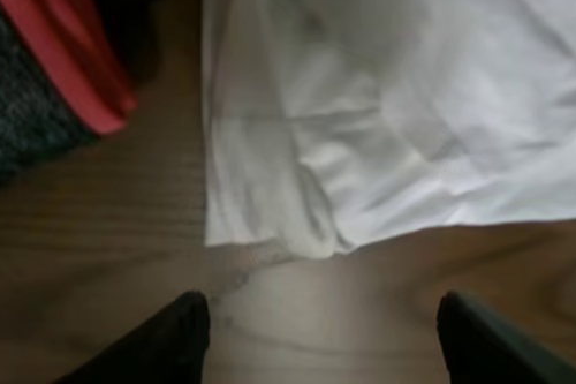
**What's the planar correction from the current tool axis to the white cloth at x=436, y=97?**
right: 5.7 cm, up: 2.5 cm

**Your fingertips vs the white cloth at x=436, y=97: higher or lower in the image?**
lower

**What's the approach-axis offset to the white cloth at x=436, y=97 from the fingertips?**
roughly 11.6 cm

